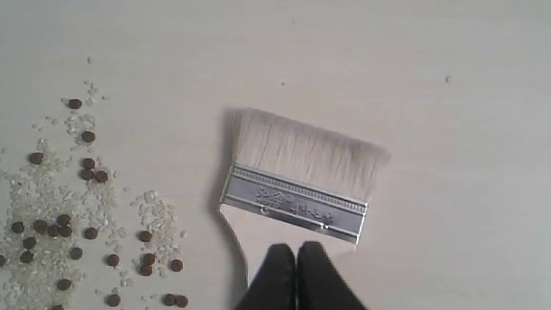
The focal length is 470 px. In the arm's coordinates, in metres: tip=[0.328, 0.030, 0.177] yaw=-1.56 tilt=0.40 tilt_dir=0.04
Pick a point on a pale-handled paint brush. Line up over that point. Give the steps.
Pale-handled paint brush: at (299, 185)
Spot straight below the gripper: (287, 212)
Offset right in the picture ≈ 0.007 m
Offset up in the picture ≈ 0.018 m
Picture right, in the arm's axes = (cos(yaw), sin(yaw)) = (cos(-1.56), sin(-1.56)) = (0.011, -1.000)
Picture up, in the arm's axes = (-sin(yaw), cos(yaw)) = (1.000, 0.011)
Move = offset right · picture right + offset up · picture up = 0.007 · (0.011, -1.000) + 0.018 · (1.000, 0.011) = (0.018, -0.007) m
Target = tip + move = (0.328, 0.030) + (0.018, -0.007) = (0.346, 0.023) m
Distance to move = √(0.018² + (-0.007)²) = 0.019 m
Lined up to begin with (within 0.02 m)? 0.019 < 0.02, so yes
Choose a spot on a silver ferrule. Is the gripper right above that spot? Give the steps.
Silver ferrule: at (253, 189)
Spot straight below the gripper: (287, 212)
Offset right in the picture ≈ -0.024 m
Offset up in the picture ≈ 0.014 m
Picture right, in the arm's axes = (cos(yaw), sin(yaw)) = (cos(-1.56), sin(-1.56)) = (0.011, -1.000)
Picture up, in the arm's axes = (-sin(yaw), cos(yaw)) = (1.000, 0.011)
Move = offset right · picture right + offset up · picture up = -0.024 · (0.011, -1.000) + 0.014 · (1.000, 0.011) = (0.014, 0.024) m
Target = tip + move = (0.328, 0.030) + (0.014, 0.024) = (0.342, 0.054) m
Distance to move = √(0.014² + 0.024²) = 0.028 m
Lined up (within 0.02 m)? 0.028 ≥ 0.02, so no
